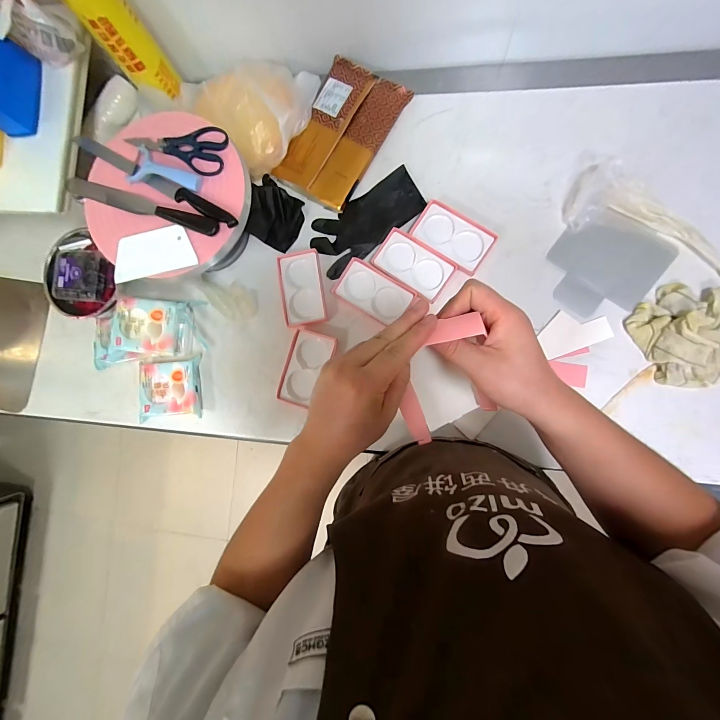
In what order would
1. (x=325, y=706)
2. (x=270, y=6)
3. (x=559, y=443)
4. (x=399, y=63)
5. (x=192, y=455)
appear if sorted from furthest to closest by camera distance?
(x=192, y=455), (x=399, y=63), (x=270, y=6), (x=559, y=443), (x=325, y=706)

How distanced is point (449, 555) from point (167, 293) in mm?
700

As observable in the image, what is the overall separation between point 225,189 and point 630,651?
0.69 metres

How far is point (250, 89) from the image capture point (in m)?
0.58

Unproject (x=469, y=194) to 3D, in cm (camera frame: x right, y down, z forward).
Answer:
(21.1, -31.9, 63.8)

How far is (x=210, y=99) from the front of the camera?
2.180 ft

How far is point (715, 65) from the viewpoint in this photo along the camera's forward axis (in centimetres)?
64.3

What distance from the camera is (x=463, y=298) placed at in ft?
0.96

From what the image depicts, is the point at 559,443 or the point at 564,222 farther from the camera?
the point at 564,222

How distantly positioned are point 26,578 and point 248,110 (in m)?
2.42

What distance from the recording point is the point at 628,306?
0.59 meters

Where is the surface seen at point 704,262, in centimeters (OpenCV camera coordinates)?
(59.2, -16.8, 57.0)

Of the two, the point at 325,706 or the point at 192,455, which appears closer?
the point at 325,706

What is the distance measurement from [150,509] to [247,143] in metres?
1.81

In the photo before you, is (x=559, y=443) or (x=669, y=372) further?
(x=669, y=372)

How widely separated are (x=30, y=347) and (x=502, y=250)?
106.1 cm

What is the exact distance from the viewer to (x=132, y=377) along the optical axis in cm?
70.0

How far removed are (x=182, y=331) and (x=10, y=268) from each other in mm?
558

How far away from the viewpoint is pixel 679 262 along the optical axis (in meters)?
0.58

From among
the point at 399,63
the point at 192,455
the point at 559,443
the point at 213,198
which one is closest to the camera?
the point at 559,443

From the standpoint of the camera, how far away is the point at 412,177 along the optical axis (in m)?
0.66

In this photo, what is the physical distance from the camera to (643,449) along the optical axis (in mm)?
297

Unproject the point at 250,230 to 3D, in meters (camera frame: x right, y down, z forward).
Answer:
(-0.228, -0.267, 0.686)
